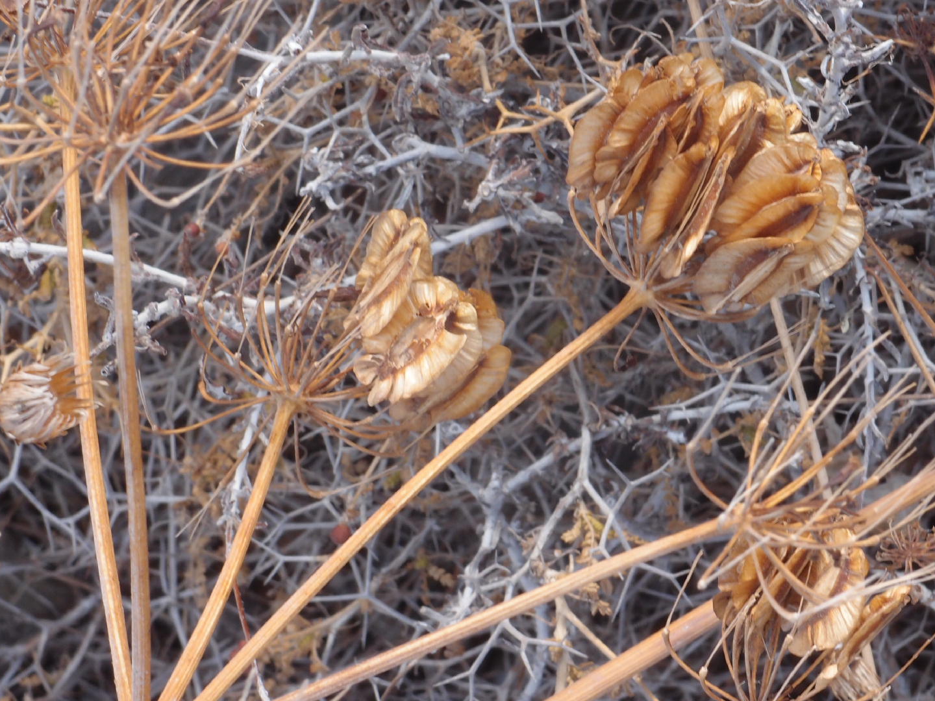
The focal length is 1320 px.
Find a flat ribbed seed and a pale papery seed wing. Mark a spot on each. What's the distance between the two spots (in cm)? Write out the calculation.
Flat ribbed seed: at (758, 201), depth ≈ 20.4 cm
Pale papery seed wing: at (695, 217), depth ≈ 20.3 cm
Offset across the image ≈ 1.0 cm
Depth offset = 20.4 − 20.3 = 0.1 cm
Total distance = √(offset across the image² + depth offset²) = √(1.0² + 0.1²) = 1.0 cm
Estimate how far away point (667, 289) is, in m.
0.215
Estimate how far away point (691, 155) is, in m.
0.205
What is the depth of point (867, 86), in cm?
29.6
